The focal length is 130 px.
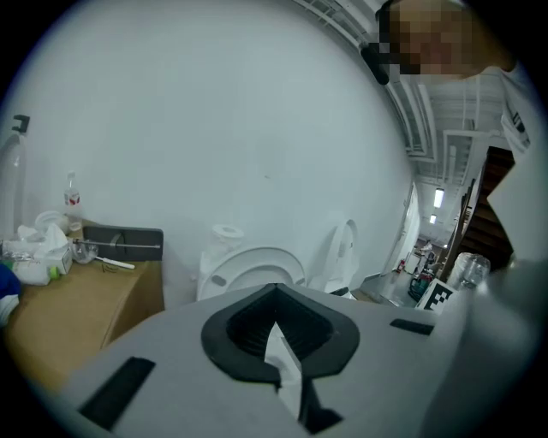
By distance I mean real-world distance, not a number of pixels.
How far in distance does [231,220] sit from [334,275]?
0.786 m

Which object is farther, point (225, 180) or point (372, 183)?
point (372, 183)

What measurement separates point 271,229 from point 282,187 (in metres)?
0.223

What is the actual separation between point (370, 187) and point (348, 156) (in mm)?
440

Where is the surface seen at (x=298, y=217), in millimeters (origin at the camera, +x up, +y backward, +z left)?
(14, -722, -142)

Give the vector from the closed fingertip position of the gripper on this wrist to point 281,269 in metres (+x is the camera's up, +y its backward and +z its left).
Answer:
(-0.099, -0.269, -0.016)

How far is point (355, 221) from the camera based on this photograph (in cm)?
99.8

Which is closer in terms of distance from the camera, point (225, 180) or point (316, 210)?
point (225, 180)

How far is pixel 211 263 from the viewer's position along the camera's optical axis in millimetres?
307

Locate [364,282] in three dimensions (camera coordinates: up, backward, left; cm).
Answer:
(-92.5, -156.9, -134.0)

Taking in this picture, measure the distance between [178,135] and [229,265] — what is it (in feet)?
1.700

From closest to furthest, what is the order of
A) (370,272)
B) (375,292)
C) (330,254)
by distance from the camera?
1. (330,254)
2. (375,292)
3. (370,272)

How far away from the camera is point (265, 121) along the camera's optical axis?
1.684 ft

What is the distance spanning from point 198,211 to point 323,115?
869mm

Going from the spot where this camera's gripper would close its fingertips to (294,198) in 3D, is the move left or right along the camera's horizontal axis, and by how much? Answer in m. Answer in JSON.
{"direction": "right", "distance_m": 0.108}

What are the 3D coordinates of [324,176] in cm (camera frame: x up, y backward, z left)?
(26.4, -73.2, -30.7)

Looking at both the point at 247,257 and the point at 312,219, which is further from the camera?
the point at 312,219

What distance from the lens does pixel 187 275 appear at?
0.537m

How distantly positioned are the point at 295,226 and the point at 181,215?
1.871 feet

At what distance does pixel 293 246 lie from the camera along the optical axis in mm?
759

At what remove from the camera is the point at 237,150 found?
50.4 centimetres

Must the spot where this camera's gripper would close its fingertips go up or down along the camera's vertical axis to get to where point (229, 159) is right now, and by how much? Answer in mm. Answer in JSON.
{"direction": "up", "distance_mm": 308}

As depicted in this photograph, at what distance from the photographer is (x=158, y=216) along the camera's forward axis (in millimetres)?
424

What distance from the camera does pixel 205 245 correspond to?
54.5cm

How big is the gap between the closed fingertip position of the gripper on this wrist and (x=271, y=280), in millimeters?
303

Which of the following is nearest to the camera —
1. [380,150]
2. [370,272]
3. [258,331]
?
[258,331]

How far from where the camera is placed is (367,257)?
1337 millimetres
